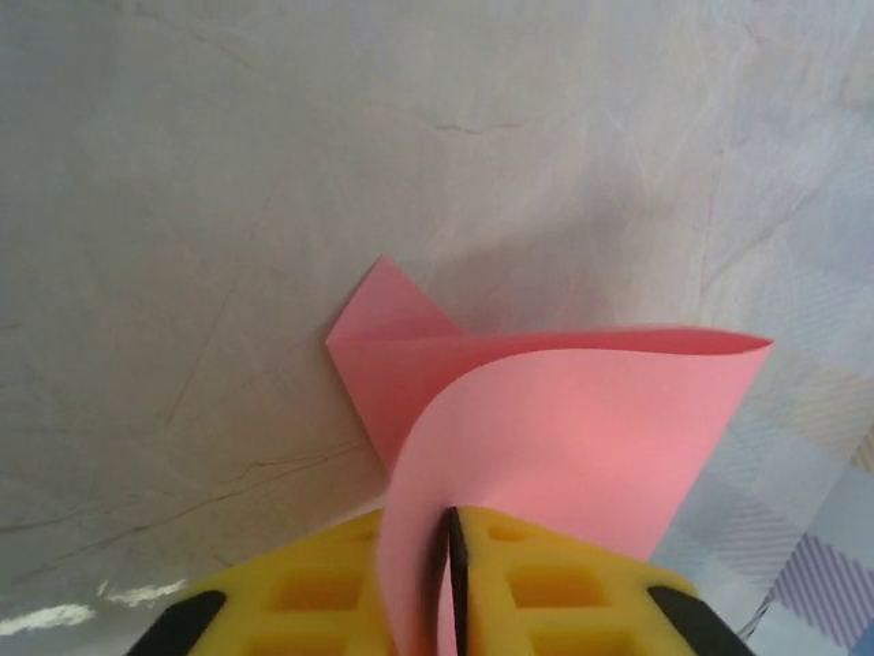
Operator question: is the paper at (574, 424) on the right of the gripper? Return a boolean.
true
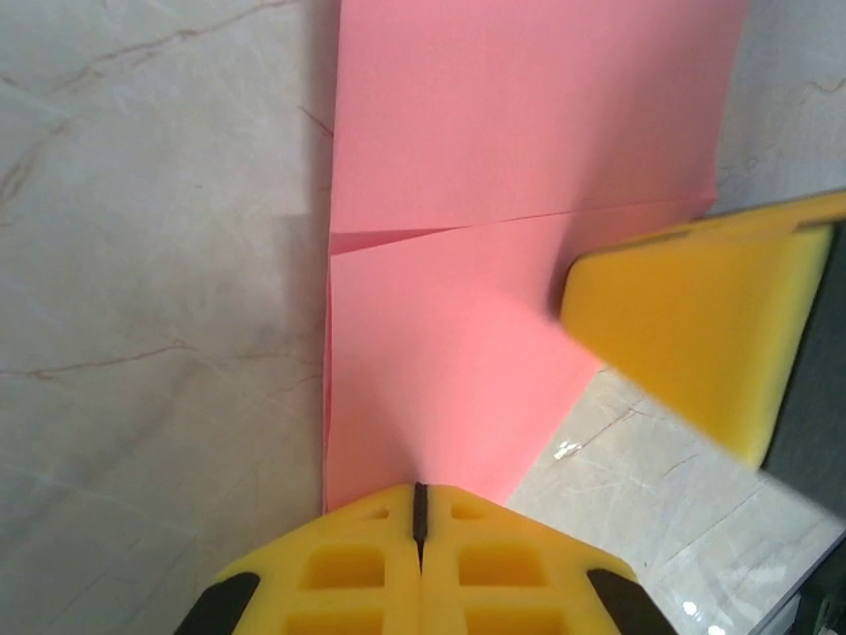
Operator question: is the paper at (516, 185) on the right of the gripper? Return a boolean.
true
